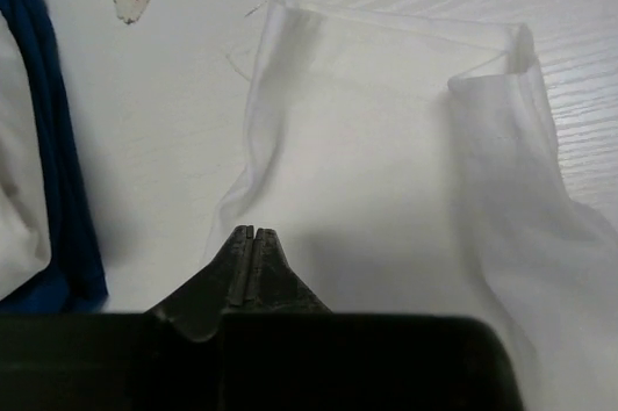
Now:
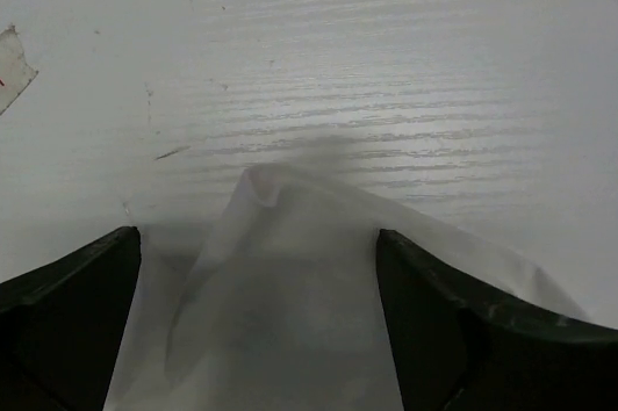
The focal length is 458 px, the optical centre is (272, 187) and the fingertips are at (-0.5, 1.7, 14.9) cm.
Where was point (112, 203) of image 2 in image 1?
[218, 58]
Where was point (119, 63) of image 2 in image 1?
out of view
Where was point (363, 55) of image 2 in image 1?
out of view
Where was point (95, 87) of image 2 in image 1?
out of view
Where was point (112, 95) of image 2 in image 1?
out of view
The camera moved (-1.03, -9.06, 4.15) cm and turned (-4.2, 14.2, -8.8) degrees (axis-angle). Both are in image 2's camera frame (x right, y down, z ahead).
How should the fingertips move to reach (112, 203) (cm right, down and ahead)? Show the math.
Match in image 1: (218, 58)
Lens distortion: small
Corrected for the turn = (218, 58) rotated by (4.2, -14.2, 8.8) degrees = (120, -4)
Parallax in y = -4 - 203 = -207 px
Pixels from centre = -4 - 187 = -191 px
Depth = (focal length * move down - pixels from centre * move ahead) / parallax = (458 * (-9.06) - (-191) * 4.15) / (-207) = (-4149.48 - (-792.65)) / (-207) = -3356.83 / (-207) = 16.2 cm
Right of the camera = (x - centre x) * depth / focal length = (112 - 272) * 16.2 / 458 = -5.7 cm
Down from the camera = (y - centre y) * depth / focal length = (203 - 187) * 16.2 / 458 = 0.6 cm
Offset = (right, down, depth) - fingertips = (-5.7, 0.6, 16.2) - (-0.5, 1.7, 14.9) = (-5.2, -1.1, 1.3) cm
Between the fingers? no
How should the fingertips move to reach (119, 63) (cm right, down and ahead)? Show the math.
Match in image 1: out of view, so can't triangulate
Depth ~ 15.9 cm
Right of the camera = (x - centre x) * depth / focal length = (119 - 272) * 15.9 / 458 = -5.3 cm
Down from the camera = (y - centre y) * depth / focal length = (63 - 187) * 15.9 / 458 = -4.3 cm
Offset = (right, down, depth) - fingertips = (-5.3, -4.3, 15.9) - (-0.5, 1.7, 14.9) = (-4.8, -6.0, 1.0) cm
Between the fingers? no
